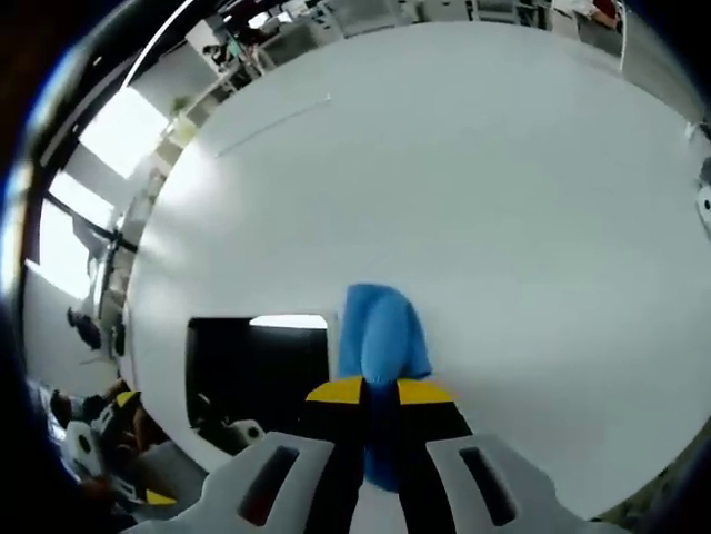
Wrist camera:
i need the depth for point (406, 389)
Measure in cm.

Roughly 9.4 cm.

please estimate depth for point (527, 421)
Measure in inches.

Somewhere near 4.4 in.

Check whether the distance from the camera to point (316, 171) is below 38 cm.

yes

